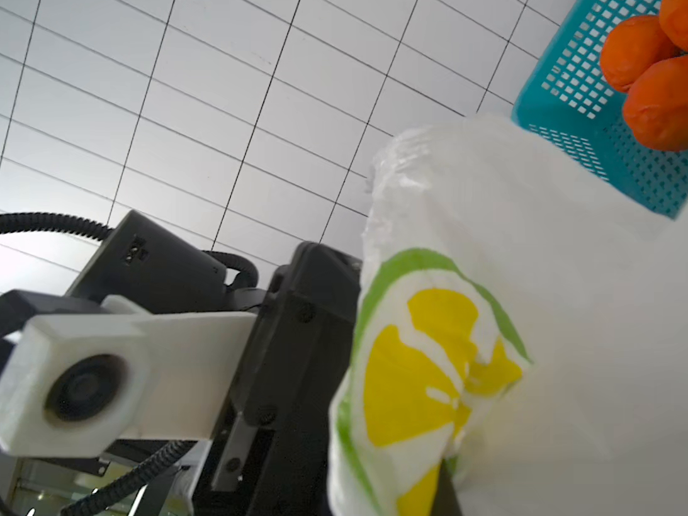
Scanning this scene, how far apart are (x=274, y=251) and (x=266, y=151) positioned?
16.6 centimetres

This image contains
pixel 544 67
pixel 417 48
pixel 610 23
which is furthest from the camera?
pixel 417 48

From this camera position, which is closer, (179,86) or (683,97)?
(683,97)

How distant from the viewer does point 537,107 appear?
48.6cm

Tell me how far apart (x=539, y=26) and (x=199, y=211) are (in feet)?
2.119

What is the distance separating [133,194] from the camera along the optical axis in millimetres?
763

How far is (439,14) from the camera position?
2.107 feet

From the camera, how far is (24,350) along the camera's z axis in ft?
0.443

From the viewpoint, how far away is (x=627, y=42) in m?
0.367

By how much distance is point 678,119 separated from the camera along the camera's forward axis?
305mm

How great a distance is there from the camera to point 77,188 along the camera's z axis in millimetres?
762

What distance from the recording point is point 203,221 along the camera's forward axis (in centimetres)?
77.3

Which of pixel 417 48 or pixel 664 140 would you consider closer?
pixel 664 140

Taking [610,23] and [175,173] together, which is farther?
[175,173]

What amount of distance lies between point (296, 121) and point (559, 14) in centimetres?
47.3

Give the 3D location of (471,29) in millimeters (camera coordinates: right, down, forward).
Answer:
(211, -354, 647)

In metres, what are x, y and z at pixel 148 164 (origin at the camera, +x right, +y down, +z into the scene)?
(-0.309, -0.147, 0.745)

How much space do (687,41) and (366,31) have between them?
1.522 feet

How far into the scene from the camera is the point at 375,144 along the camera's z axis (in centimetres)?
71.7

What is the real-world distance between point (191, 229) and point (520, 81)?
614mm

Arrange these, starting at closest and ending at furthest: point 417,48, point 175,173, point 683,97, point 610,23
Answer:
1. point 683,97
2. point 610,23
3. point 417,48
4. point 175,173

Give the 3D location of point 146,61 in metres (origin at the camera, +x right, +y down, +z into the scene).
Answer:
(-0.296, -0.286, 0.690)

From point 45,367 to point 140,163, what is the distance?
2.245ft
